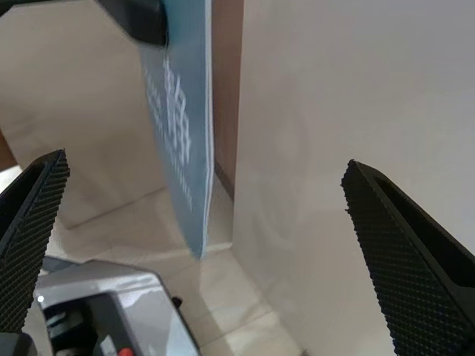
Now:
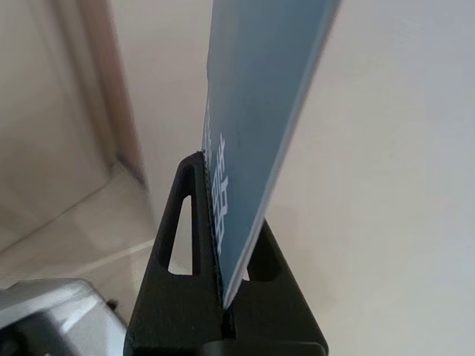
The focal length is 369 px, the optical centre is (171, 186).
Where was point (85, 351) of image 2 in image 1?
[145, 343]
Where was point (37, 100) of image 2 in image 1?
[143, 87]
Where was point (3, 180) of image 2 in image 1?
[96, 158]
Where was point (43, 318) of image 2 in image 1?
[110, 300]
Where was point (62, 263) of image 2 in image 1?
[134, 246]
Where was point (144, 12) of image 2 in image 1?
[283, 19]
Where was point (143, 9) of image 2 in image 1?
[283, 16]
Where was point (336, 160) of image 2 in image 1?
out of view
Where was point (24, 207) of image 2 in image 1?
[110, 186]
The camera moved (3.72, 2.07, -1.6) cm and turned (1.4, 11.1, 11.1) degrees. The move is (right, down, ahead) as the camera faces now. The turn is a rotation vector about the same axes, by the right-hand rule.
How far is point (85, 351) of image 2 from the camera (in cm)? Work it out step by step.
Match in image 1: (145, 343)
Lens distortion: small
With the camera's turn undone = (145, 343) rotated by (-1.4, -11.1, -11.1) degrees = (104, 367)
Disparity in x = 104 - 85 = 19 px
Pixels from centre = 104 - 171 = -67 px
Depth = (focal length * move right - pixels from centre * move ahead) / disparity = (369 * 3.72 - (-67) * (-1.6)) / 19 = (1372.68 - 107.2) / 19 = 1265.48 / 19 = 66.6 cm
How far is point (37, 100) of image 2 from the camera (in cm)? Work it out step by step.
Match in image 1: (143, 87)
Lens distortion: small
With the camera's turn undone = (143, 87) rotated by (-1.4, -11.1, -11.1) degrees = (51, 107)
Disparity in x = 51 - 37 = 14 px
Pixels from centre = 51 - 171 = -120 px
Depth = (focal length * move right - pixels from centre * move ahead) / disparity = (369 * 3.72 - (-120) * (-1.6)) / 14 = (1372.68 - 192) / 14 = 1180.68 / 14 = 84.3 cm
